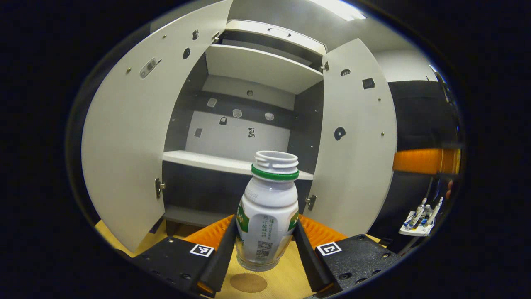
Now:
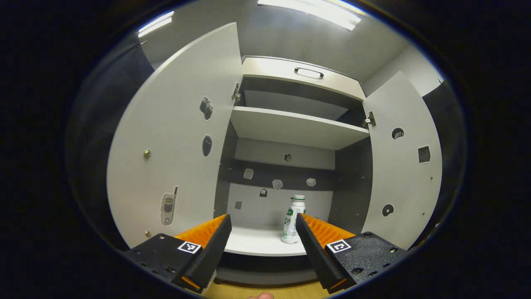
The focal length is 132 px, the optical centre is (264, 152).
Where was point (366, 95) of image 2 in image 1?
[327, 52]
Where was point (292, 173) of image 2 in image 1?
[252, 106]
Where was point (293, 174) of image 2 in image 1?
[253, 107]
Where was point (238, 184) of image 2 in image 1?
[200, 112]
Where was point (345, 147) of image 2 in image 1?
[303, 91]
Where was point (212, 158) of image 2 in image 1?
[187, 62]
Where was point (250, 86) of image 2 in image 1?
[228, 37]
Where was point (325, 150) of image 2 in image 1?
[286, 93]
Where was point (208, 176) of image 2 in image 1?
[180, 75]
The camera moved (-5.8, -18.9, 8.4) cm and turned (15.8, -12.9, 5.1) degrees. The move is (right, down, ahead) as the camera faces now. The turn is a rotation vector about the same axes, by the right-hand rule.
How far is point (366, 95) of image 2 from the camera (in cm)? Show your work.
In image 1: (327, 52)
Lens distortion: too large to triangulate
Depth by eye: about 38.2 cm
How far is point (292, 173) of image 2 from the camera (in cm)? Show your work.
In image 1: (252, 106)
Lens distortion: too large to triangulate
Depth by eye: about 59.9 cm
